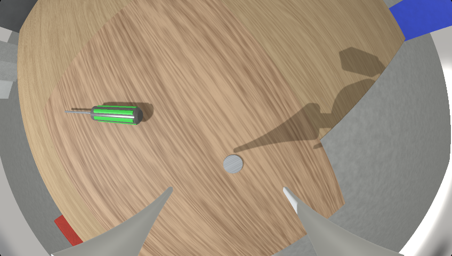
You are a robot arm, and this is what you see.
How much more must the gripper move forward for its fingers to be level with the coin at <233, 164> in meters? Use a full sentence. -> Counting only the direction the gripper points, the coin at <233, 164> is ahead of the jaw tips by 0.062 m.
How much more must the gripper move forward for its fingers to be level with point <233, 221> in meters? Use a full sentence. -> Counting only the direction the gripper points, point <233, 221> is ahead of the jaw tips by 0.061 m.
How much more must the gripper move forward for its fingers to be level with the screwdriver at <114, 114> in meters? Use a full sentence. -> Counting only the direction the gripper points, the screwdriver at <114, 114> is ahead of the jaw tips by 0.042 m.
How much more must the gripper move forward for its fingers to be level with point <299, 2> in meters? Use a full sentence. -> Counting only the direction the gripper points, point <299, 2> is ahead of the jaw tips by 0.074 m.
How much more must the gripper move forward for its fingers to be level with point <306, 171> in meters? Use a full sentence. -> Counting only the direction the gripper points, point <306, 171> is ahead of the jaw tips by 0.066 m.
